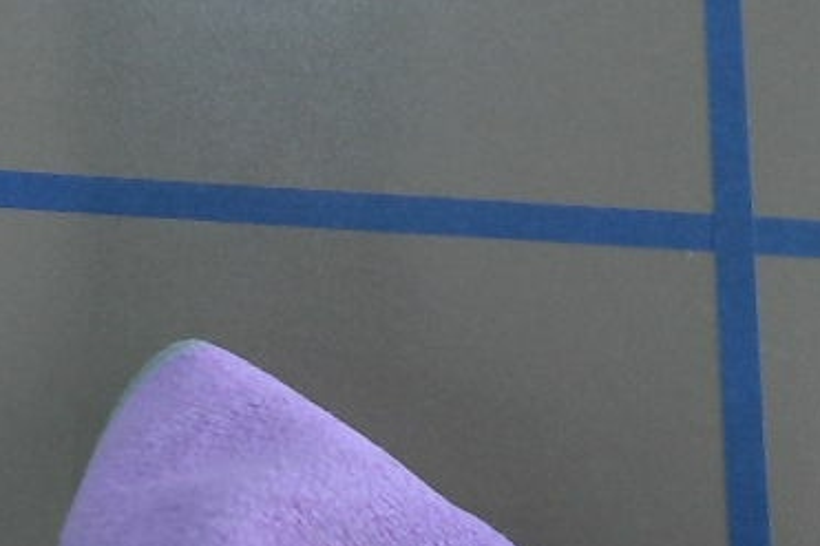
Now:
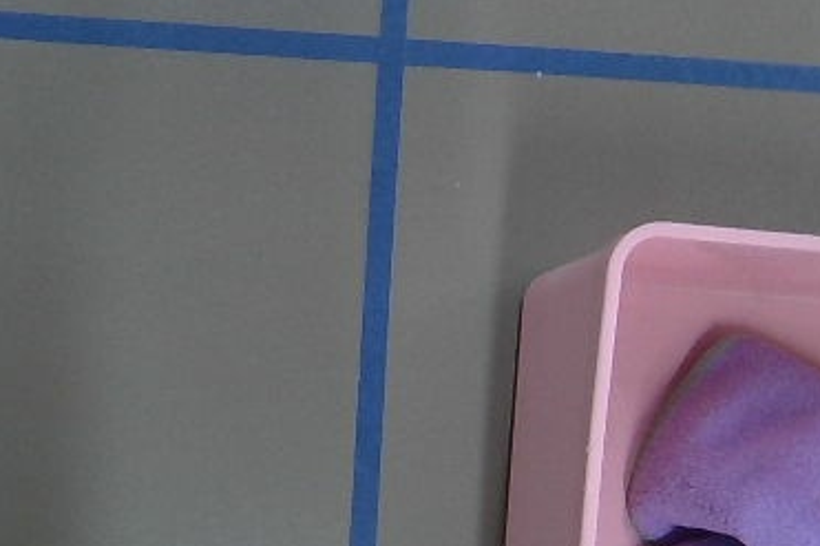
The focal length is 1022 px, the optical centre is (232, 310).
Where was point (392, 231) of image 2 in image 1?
[765, 507]
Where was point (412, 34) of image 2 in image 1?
[762, 211]
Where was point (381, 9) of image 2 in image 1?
[712, 176]
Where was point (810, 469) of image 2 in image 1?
out of view
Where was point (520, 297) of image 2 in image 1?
out of view
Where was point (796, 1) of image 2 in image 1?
out of view
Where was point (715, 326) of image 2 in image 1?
out of view
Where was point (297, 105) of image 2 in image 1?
[599, 313]
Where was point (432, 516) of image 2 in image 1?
out of view
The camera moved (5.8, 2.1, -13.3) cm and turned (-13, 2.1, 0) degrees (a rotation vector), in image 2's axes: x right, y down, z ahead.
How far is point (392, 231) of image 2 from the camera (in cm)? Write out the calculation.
Same point in image 1: (765, 507)
Lens distortion: small
With the camera's turn undone = (765, 507) rotated by (13, -2.1, 0) degrees = (710, 271)
Parallax in x = 710 - 392 = 318 px
Pixels from centre = 710 - 232 = 478 px
Depth = (focal length · move right - pixels from centre · move ahead) / parallax = (1022 · 5.8 - 478 · (-13.3)) / 318 = (5927.6 - (-6357.4)) / 318 = 12285 / 318 = 38.6 cm
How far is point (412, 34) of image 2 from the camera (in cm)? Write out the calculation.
Same point in image 1: (762, 211)
Lens distortion: small
With the camera's turn undone = (762, 211) rotated by (13, -2.1, 0) degrees = (740, -28)
Parallax in x = 740 - 412 = 328 px
Pixels from centre = 740 - 232 = 508 px
Depth = (focal length · move right - pixels from centre · move ahead) / parallax = (1022 · 5.8 - 508 · (-13.3)) / 328 = (5927.6 - (-6756.4)) / 328 = 12684 / 328 = 38.7 cm
